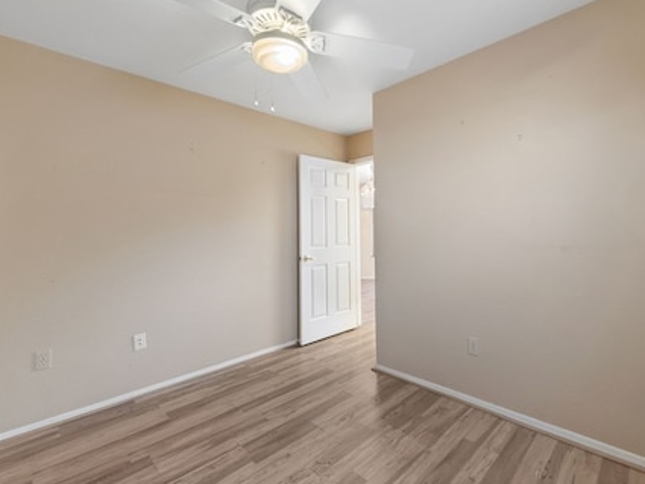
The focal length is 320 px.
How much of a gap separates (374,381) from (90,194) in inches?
100.0

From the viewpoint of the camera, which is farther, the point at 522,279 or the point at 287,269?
the point at 287,269

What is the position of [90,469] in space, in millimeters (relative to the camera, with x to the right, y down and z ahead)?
(-1204, 1235, 1890)

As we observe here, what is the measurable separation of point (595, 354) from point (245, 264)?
9.48ft

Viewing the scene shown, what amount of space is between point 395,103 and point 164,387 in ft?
9.91

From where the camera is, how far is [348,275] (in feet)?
13.0

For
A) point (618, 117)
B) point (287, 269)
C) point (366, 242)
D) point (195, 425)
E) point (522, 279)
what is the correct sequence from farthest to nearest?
point (366, 242)
point (287, 269)
point (195, 425)
point (522, 279)
point (618, 117)

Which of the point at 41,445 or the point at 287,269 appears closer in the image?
the point at 41,445

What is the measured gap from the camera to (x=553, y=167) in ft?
5.67

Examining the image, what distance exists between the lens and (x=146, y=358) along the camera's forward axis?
108 inches

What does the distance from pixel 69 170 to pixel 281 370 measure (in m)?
2.17

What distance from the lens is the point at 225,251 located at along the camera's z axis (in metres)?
3.18

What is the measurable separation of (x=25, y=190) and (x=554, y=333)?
3.43 meters

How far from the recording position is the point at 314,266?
363 centimetres

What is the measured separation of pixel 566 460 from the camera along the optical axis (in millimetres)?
1479

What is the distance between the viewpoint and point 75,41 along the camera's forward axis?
7.76 ft

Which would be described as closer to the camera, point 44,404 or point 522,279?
point 522,279

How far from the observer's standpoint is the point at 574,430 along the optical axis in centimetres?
160

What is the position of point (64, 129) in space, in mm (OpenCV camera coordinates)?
(-1677, -743, 2506)

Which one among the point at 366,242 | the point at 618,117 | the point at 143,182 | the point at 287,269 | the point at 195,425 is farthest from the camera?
the point at 366,242

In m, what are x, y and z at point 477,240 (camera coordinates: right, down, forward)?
(1.12, -0.01, 2.10)

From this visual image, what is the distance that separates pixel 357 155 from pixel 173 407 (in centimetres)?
313

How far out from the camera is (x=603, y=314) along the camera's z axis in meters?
1.52
